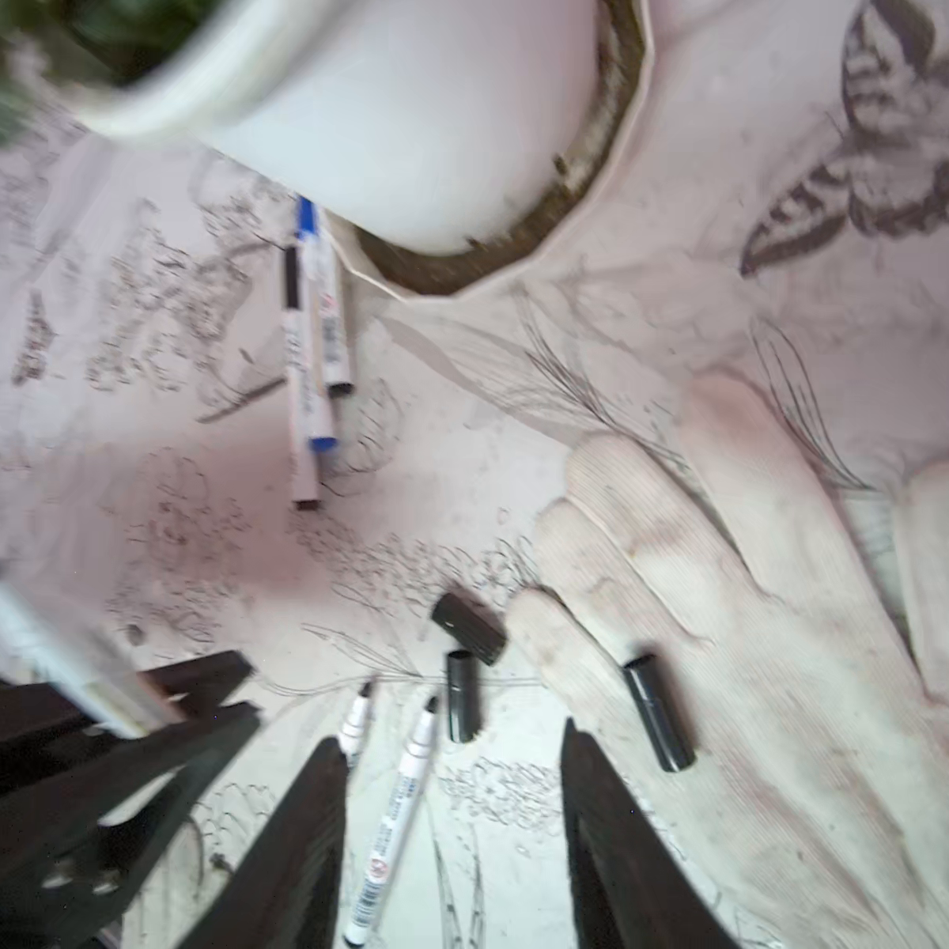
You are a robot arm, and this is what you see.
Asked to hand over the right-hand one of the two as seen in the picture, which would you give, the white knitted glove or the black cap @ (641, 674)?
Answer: the white knitted glove
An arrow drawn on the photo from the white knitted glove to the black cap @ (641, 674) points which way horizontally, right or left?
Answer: left
